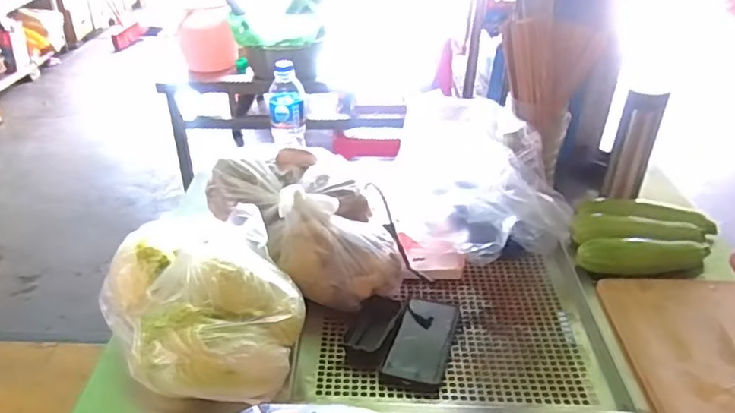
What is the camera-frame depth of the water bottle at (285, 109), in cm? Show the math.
Edges: (283, 59), (286, 147)
True size across the view ≈ 15.9 cm
Size in the image = √((286 − 283)² + (147 − 59)²) = 88 px
Focal length ≈ 590 px
Distance = focal length × true size ÷ size in the image = 590 × 15.9 ÷ 88 = 106.6 cm
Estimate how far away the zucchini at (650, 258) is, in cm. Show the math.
Edges: (575, 256), (708, 256)
True size across the view ≈ 19.5 cm
Size in the image = 708 − 575 = 133 px
Distance = focal length × true size ÷ size in the image = 590 × 19.5 ÷ 133 = 86.5 cm
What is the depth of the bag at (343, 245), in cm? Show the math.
Edges: (271, 255), (401, 255)
True size across the view ≈ 18.0 cm
Size in the image = 401 − 271 = 130 px
Distance = focal length × true size ÷ size in the image = 590 × 18.0 ÷ 130 = 81.7 cm
